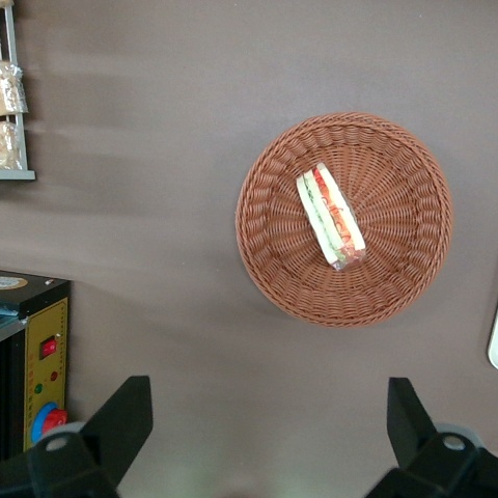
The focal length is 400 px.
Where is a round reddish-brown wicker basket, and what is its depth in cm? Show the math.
Pixel: (388, 175)
Endpoints: (236, 219), (451, 219)
Size in the image = 451 − 236 = 215 px
True size ≈ 29.1 cm
Distance from the camera = focal length × true size / size in the image = 400 × 29.1 / 215 = 54.1 cm
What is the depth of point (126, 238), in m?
0.607
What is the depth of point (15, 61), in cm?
55.6
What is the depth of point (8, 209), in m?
0.599
